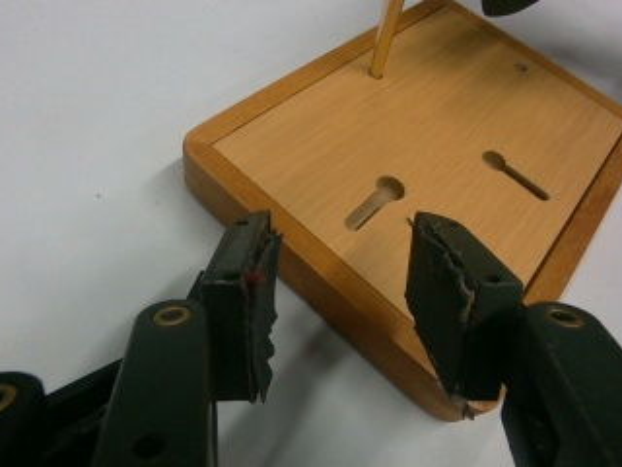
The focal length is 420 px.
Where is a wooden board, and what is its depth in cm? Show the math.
Position in the image: (339, 129)
Opposite edges: (295, 72), (560, 287)
Size in the image = √((560 - 295)² + (287 - 72)²) = 341 px
Actual size ≈ 11.8 cm
Depth = focal length · actual size / size in the image = 420 · 11.8 / 341 = 14.5 cm
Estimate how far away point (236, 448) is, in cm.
11.1
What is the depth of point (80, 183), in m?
0.143
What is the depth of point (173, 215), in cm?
14.4
